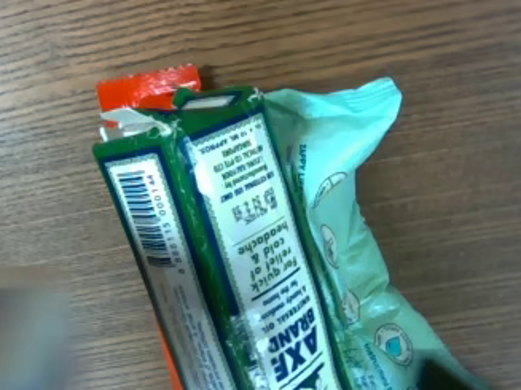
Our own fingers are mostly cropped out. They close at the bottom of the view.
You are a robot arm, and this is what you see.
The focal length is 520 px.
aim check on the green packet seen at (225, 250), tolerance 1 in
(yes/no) Yes.
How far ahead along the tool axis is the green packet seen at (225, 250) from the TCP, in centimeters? 2.8
